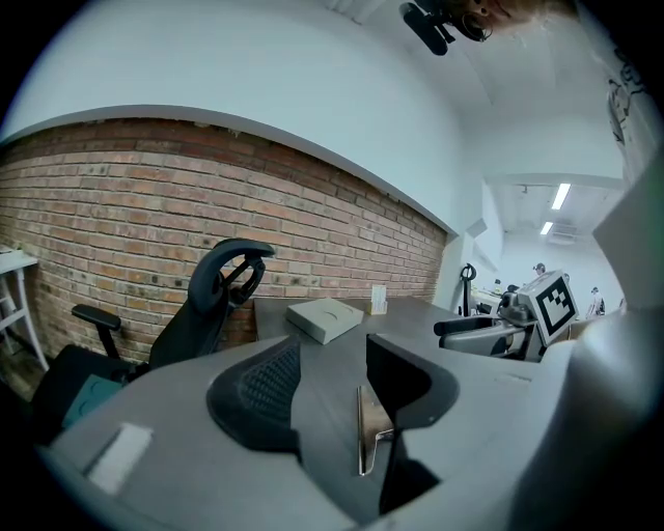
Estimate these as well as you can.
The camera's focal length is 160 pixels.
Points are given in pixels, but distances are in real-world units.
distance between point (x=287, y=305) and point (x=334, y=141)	0.703 m
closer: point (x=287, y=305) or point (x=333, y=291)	Point (x=287, y=305)
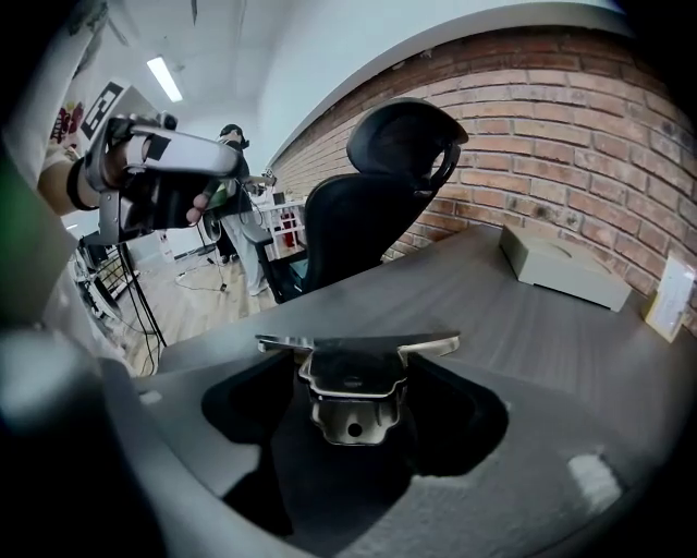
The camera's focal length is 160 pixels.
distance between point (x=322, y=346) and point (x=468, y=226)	0.640 m
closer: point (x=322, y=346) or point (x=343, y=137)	Point (x=322, y=346)
